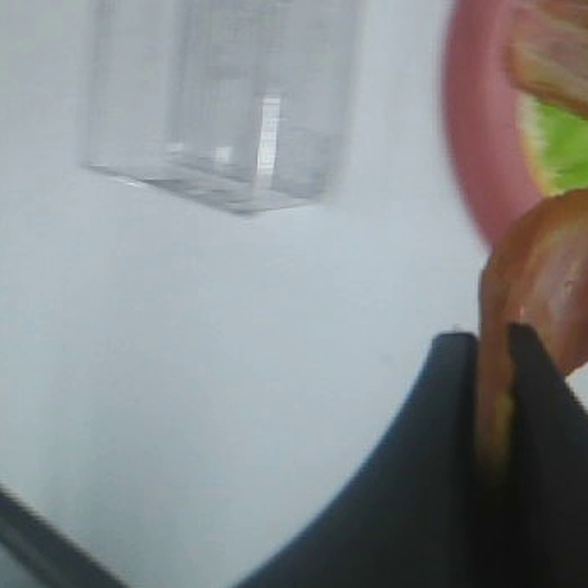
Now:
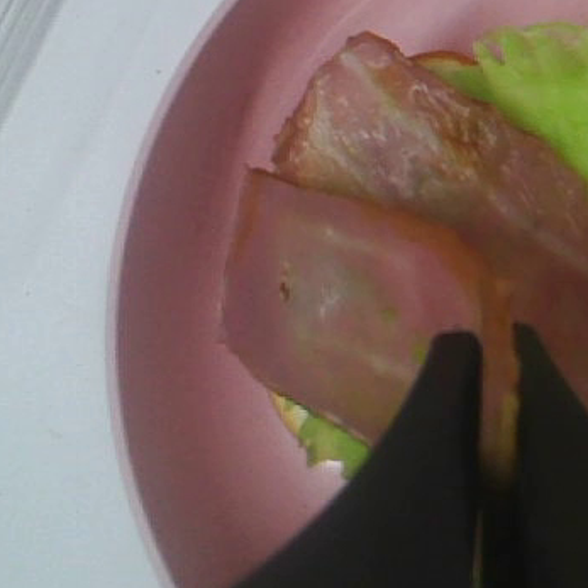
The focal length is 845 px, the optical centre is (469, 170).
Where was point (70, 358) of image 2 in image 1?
[420, 228]
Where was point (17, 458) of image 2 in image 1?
[407, 291]
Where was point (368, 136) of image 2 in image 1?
[547, 40]
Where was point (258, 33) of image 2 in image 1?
[473, 9]
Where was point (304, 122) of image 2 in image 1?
[513, 45]
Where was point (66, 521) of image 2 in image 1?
[444, 315]
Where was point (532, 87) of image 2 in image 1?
out of view
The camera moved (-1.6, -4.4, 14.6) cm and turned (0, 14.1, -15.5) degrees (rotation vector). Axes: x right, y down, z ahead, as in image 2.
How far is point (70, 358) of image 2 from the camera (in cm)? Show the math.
Same point in image 1: (420, 228)
Lens distortion: small
Without the rotation = (420, 228) rotated by (0, -14.1, 15.5) degrees = (192, 186)
Shift in y = 186 − 358 = -172 px
Pixels from centre = 186 − 170 = 16 px
Depth = (focal length × move down − pixels from centre × move ahead) / shift = (845 × (-4.4) − 16 × 14.6) / (-172) = (-3718 − 233.6) / (-172) = -3951.6 / (-172) = 23.0 cm
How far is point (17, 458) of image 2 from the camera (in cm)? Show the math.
Same point in image 1: (407, 291)
Lens distortion: too large to triangulate
Depth by eye ≈ 23.1 cm
